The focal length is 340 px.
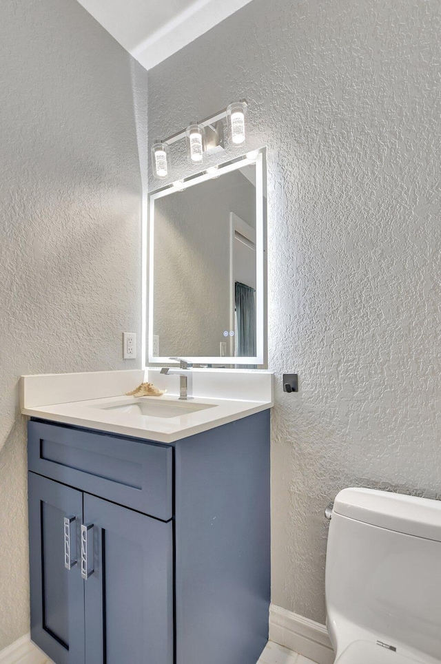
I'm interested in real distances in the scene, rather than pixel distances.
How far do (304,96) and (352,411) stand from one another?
1.15 metres

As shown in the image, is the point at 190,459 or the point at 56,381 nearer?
the point at 190,459

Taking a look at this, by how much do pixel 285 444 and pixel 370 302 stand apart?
58 centimetres

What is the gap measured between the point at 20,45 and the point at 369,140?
1272mm

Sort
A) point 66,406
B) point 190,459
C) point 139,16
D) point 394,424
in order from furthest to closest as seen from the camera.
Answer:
point 139,16 → point 66,406 → point 394,424 → point 190,459

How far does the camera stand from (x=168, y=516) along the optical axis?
0.82 meters

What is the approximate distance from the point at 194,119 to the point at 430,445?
1623 millimetres

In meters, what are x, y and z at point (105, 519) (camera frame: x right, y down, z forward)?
(-0.32, 0.52, 0.94)

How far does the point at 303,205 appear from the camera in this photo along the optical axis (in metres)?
1.25

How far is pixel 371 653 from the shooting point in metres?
0.80

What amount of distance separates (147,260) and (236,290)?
550mm

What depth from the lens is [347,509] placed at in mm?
959

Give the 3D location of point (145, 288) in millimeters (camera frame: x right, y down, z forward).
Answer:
(-376, -218, 1691)

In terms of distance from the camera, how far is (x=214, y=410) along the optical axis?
44.0 inches

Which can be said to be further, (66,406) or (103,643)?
(66,406)

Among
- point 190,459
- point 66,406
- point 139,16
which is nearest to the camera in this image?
point 190,459

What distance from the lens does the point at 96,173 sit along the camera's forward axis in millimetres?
1465

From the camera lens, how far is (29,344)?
3.95 ft

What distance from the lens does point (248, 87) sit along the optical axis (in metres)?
1.41

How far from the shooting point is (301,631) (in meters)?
1.18

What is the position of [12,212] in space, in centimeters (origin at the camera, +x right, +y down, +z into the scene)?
(-71, -41, 116)

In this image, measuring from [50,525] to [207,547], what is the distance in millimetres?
557

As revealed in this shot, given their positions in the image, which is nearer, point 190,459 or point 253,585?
point 190,459
